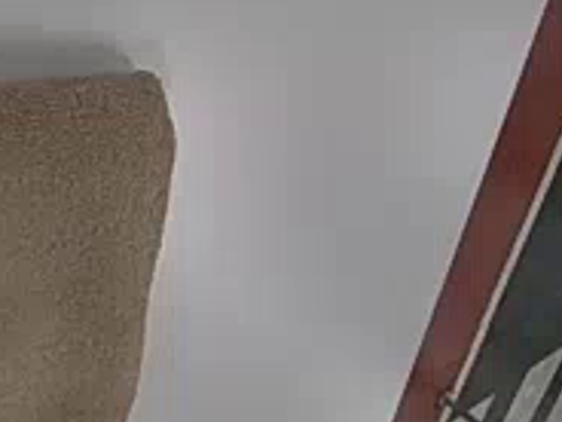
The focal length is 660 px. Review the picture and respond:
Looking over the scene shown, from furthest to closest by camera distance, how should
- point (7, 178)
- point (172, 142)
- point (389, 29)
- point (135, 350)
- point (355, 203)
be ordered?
point (355, 203), point (389, 29), point (135, 350), point (172, 142), point (7, 178)

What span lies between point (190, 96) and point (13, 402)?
0.172m

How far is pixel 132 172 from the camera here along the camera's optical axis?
28.6cm

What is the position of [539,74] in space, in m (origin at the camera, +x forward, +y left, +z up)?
(2.766, -0.985, 0.538)

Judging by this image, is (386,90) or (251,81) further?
(386,90)

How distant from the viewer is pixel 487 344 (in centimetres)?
365.2

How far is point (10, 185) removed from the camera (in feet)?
0.812

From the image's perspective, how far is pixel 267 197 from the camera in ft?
1.327

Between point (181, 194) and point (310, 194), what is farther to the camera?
point (310, 194)

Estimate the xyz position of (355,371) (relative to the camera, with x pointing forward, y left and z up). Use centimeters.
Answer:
(62.3, -6.2, -14.0)

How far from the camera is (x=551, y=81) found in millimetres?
2837

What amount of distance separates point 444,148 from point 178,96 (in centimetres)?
27.4

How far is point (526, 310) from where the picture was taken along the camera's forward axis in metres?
3.834

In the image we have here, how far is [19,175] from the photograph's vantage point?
248mm

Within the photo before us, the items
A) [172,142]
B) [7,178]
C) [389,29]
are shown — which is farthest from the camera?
[389,29]

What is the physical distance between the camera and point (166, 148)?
0.292 m

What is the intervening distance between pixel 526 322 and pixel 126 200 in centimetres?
392.5

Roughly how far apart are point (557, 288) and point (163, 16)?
4066 millimetres

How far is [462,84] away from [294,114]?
0.172 meters

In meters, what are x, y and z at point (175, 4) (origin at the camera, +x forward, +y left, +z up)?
(0.286, 0.047, 0.092)

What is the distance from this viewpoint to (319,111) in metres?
0.399

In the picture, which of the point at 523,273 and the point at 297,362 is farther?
the point at 523,273

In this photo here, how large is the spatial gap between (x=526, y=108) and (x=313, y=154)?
2630mm
